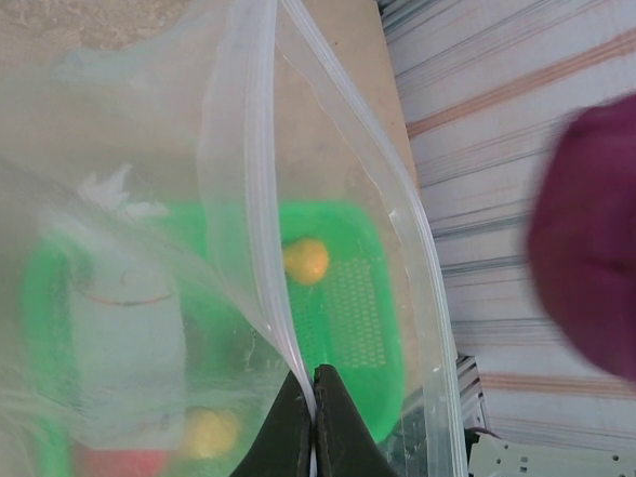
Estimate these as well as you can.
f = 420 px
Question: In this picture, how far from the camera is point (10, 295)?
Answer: Around 0.320 m.

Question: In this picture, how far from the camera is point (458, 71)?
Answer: Around 0.801 m.

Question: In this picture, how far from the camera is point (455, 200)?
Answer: Around 0.835 m.

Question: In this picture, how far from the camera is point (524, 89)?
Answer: Around 0.731 m.

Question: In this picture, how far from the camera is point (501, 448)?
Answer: Around 0.502 m.

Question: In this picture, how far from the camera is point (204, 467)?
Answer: Around 0.384 m.

